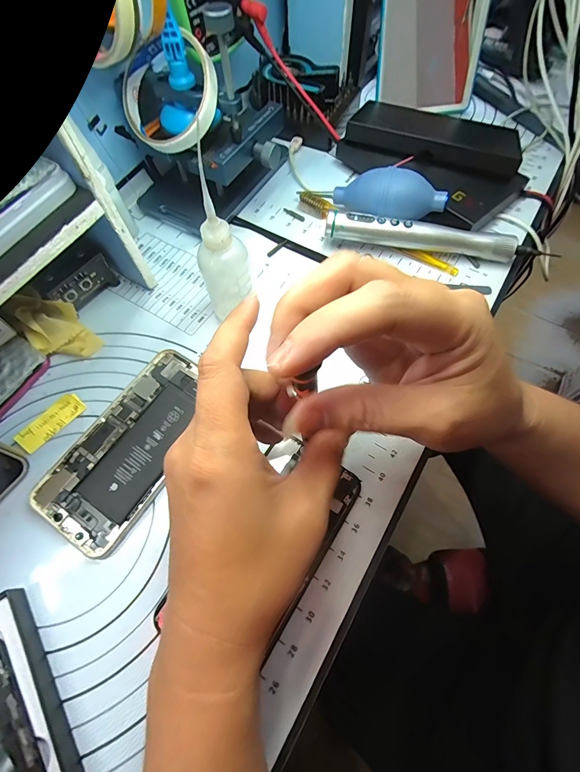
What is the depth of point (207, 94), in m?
0.273
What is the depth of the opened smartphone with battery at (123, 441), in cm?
25.7
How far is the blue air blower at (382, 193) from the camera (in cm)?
32.9
